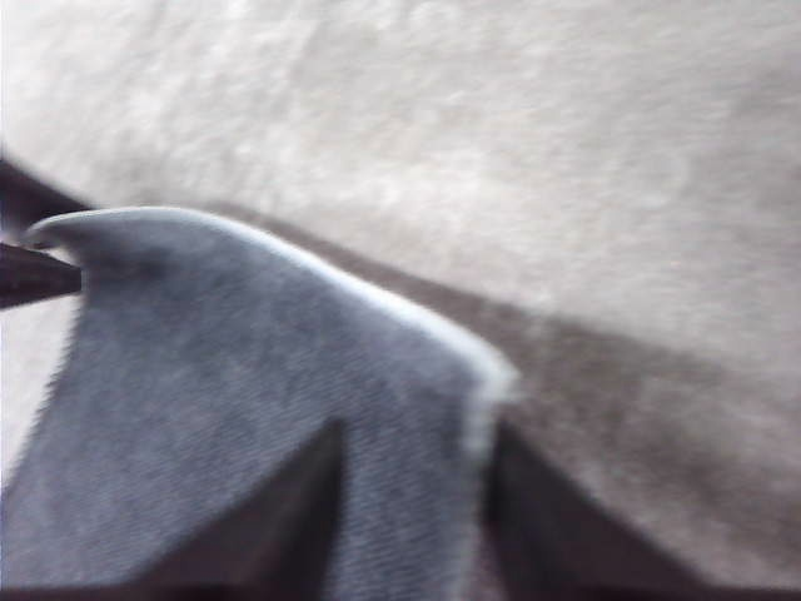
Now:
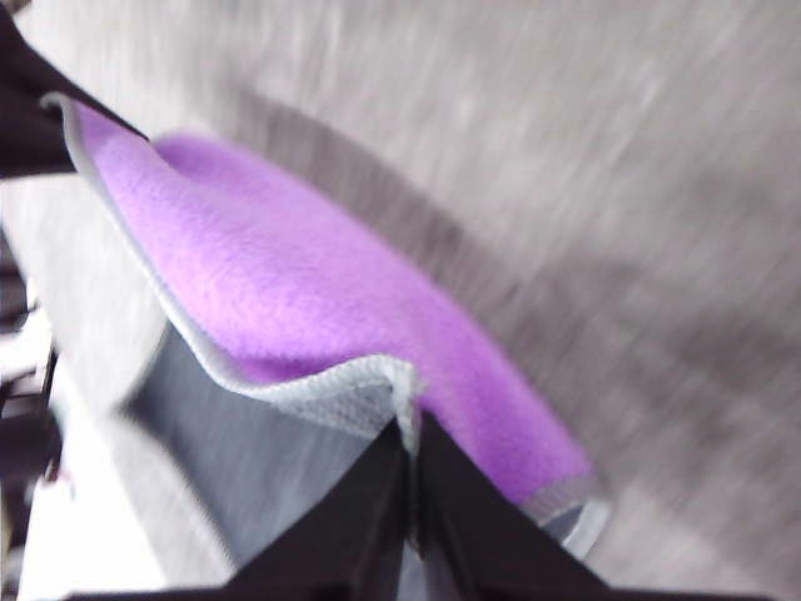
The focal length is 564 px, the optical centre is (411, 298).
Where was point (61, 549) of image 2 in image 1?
out of view
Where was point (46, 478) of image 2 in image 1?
out of view
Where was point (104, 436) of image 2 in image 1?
out of view
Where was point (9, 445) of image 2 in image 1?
out of view
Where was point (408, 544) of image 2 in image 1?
on the gripper
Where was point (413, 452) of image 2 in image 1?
on the gripper
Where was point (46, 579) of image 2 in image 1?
out of view
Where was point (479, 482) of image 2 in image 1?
on the gripper
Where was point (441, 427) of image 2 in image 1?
on the gripper
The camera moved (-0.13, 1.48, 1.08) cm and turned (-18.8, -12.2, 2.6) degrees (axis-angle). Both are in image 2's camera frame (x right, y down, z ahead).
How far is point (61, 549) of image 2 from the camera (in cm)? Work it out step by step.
In image 1: out of view, so can't triangulate
Estimated depth: about 47.7 cm
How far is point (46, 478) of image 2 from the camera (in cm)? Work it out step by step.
In image 1: out of view, so can't triangulate
Estimated depth: about 47.6 cm
